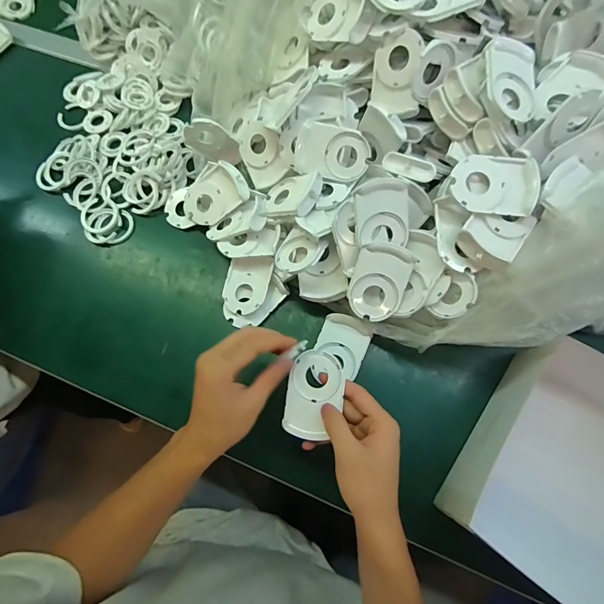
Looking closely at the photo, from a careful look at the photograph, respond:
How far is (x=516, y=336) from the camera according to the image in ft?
1.131

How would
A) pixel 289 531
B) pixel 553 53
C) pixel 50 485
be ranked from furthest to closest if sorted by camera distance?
pixel 50 485
pixel 289 531
pixel 553 53

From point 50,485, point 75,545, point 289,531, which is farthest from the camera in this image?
point 50,485

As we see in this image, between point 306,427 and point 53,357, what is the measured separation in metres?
0.327

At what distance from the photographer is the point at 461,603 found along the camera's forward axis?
0.520m

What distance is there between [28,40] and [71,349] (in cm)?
60.3

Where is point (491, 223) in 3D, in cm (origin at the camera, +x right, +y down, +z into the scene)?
(18.5, -7.7, 36.2)

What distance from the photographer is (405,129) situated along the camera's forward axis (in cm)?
40.8

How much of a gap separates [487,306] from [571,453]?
0.865 ft

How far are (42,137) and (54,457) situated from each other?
3.108 feet

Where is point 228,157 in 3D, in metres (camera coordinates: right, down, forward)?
(-0.102, -0.201, 0.512)

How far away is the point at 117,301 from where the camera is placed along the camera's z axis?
0.474m

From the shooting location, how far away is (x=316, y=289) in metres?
0.435

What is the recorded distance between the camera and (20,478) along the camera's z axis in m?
1.079

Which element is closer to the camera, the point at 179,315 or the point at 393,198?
the point at 393,198

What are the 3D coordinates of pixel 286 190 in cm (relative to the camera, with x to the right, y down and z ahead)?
(-1.9, -13.9, 46.3)

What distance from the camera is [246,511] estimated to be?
537 millimetres

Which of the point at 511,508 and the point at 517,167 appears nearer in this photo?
the point at 517,167

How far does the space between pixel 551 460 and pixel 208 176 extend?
57.7 cm

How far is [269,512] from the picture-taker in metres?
0.547

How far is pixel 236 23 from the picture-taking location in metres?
0.462

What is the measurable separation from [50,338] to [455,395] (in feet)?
1.641
